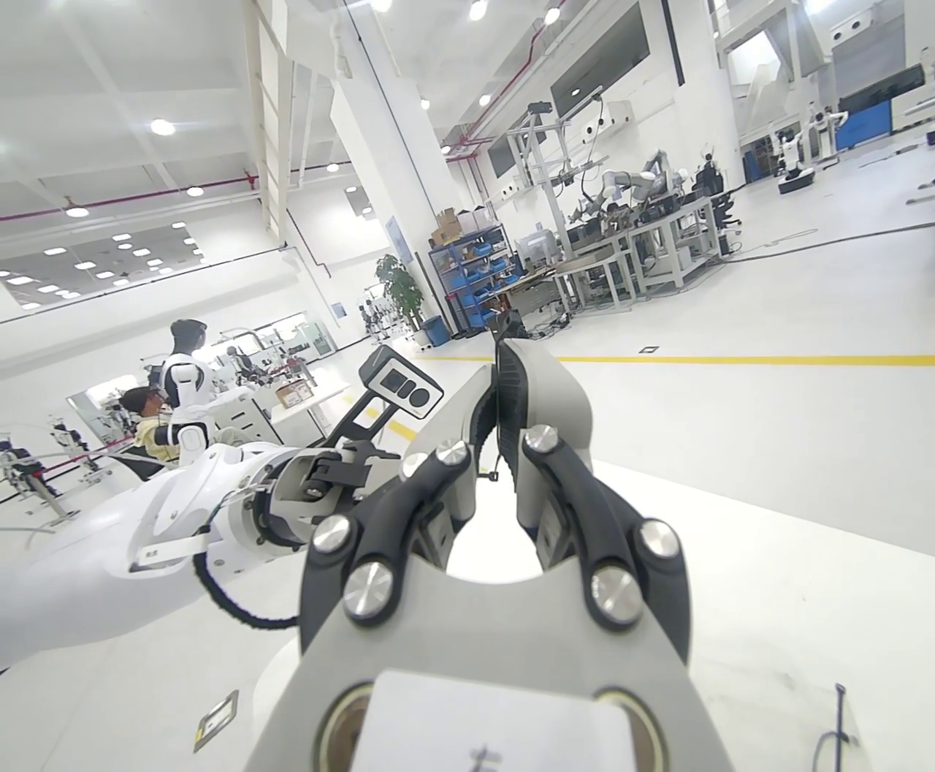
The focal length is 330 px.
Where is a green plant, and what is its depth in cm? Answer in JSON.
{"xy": [400, 288], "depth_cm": 559.0}
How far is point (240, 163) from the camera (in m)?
6.501
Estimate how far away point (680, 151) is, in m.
6.139
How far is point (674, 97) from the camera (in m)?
5.940
